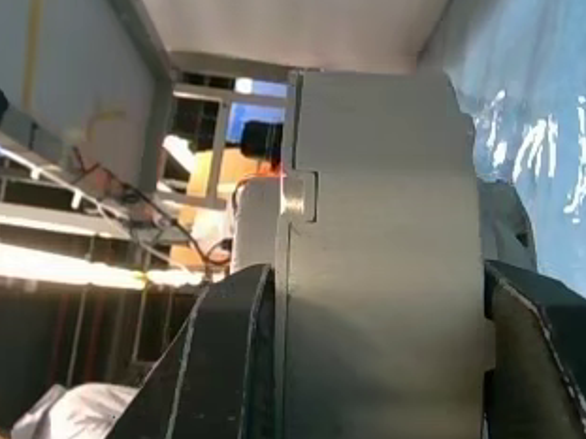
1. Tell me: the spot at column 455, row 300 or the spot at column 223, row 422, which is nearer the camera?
spot at column 223, row 422
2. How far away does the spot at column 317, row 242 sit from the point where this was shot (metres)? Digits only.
0.092
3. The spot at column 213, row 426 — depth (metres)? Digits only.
0.066
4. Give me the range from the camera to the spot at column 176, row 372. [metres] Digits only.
0.073
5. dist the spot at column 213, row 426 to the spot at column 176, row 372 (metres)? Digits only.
0.009
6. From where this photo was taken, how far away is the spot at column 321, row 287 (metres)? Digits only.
0.090
